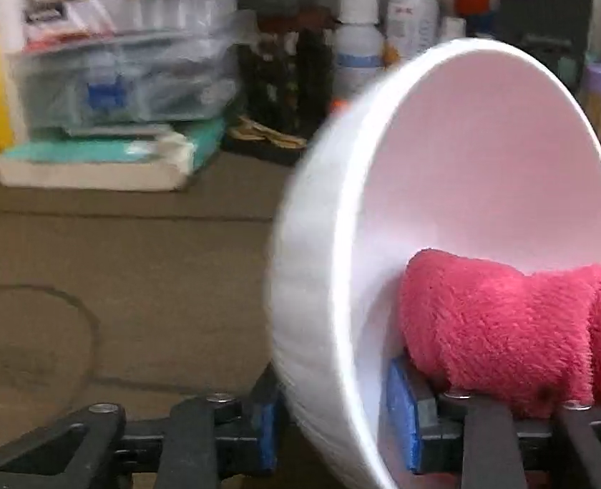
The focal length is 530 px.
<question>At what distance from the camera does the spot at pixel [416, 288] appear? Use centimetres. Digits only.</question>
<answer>13.0</answer>
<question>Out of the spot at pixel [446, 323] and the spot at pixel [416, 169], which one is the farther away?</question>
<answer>spot at pixel [416, 169]</answer>
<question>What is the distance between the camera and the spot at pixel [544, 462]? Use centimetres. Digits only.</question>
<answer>8.6</answer>
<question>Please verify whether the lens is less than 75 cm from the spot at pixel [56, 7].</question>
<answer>Yep</answer>
